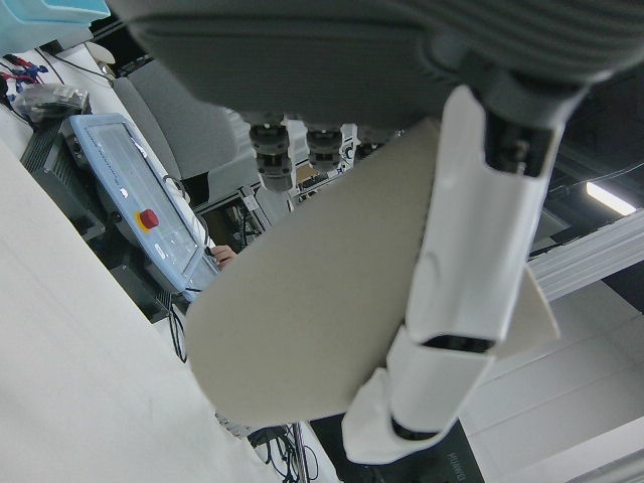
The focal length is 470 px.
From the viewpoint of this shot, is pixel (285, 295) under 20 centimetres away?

Yes.

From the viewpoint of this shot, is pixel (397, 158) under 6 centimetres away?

No.

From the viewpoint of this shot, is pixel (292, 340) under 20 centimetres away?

Yes.

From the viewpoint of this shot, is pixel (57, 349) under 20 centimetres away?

No.

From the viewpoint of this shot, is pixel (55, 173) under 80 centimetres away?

Yes.

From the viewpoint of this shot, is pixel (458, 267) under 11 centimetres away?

Yes.

